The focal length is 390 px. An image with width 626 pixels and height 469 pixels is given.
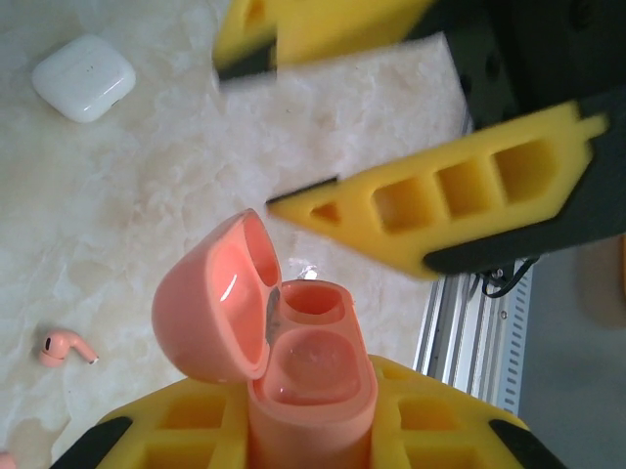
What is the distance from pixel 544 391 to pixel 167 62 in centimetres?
55.1

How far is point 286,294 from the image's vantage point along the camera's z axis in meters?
0.101

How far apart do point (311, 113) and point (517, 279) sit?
309 mm

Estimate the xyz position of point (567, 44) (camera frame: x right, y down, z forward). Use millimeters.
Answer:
(60, -44, 87)

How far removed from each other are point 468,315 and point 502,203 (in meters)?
0.383

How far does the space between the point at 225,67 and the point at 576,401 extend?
613 millimetres

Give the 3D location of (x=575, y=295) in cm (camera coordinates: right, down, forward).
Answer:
(38.5, 8.3, 54.5)

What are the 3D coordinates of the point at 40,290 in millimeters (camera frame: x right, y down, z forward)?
(-165, 33, 236)

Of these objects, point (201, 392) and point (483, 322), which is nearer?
point (201, 392)

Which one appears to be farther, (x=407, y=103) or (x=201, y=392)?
(x=407, y=103)

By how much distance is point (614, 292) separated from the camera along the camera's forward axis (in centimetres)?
59.5

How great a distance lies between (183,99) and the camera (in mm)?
302

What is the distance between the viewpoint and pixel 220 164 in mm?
309

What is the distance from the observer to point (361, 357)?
72 mm

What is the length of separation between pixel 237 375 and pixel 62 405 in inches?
9.39

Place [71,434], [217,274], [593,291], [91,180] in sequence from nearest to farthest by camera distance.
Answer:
[217,274] < [71,434] < [91,180] < [593,291]

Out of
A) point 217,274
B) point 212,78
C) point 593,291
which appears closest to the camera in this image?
point 217,274

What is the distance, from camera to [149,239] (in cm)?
27.3

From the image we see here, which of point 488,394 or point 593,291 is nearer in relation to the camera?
point 488,394

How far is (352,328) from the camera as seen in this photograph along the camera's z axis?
8.3 cm

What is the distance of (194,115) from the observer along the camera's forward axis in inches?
12.01

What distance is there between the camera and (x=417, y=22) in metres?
0.103

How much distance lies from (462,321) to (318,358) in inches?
15.08
